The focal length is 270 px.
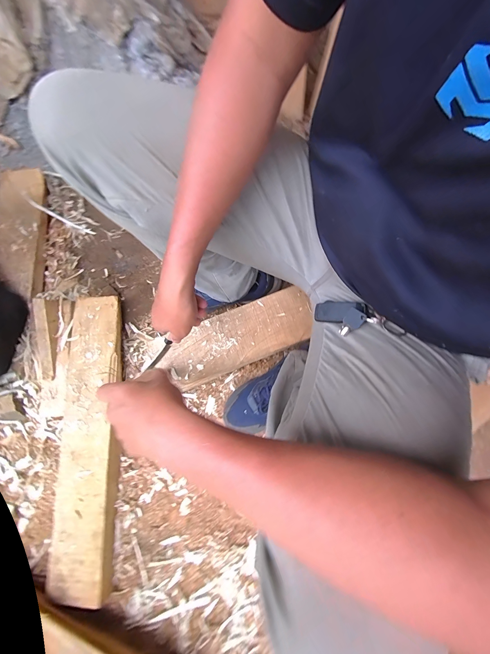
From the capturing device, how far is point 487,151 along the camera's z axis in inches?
5.79

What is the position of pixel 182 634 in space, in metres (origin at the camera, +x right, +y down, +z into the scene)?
(-0.122, 0.601, 0.532)

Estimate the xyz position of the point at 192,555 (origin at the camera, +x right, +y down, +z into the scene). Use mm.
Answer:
(-112, 484, 577)

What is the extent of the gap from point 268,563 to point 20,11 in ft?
3.91

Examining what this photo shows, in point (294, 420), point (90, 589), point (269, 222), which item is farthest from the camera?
point (90, 589)

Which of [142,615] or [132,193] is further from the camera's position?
[142,615]

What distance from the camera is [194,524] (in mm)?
588

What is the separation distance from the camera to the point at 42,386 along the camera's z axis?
653 millimetres

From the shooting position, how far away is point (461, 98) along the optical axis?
0.471 feet

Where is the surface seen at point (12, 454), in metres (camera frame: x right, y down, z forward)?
(-0.573, 0.313, 0.670)

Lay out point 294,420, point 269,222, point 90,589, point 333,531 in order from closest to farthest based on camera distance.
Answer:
point 333,531 → point 294,420 → point 269,222 → point 90,589

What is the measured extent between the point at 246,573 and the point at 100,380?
1.659ft

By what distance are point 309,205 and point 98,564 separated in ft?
2.49

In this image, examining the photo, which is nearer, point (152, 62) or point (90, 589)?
point (90, 589)

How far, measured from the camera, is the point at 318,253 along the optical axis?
15.01 inches

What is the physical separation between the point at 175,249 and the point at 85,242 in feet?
1.88

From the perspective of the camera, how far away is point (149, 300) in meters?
0.73

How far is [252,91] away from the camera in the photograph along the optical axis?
9.73 inches

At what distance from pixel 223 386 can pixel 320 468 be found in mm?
485

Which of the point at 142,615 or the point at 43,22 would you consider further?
the point at 43,22

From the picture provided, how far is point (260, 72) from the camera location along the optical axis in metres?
0.24

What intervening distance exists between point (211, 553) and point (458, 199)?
0.72 m

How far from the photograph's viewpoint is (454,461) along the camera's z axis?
249 mm
